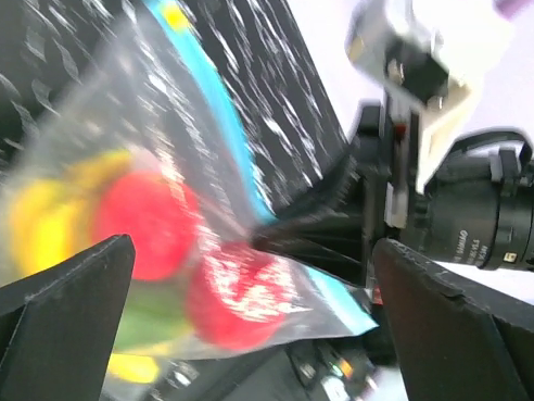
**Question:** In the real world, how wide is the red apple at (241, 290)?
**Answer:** 0.070 metres

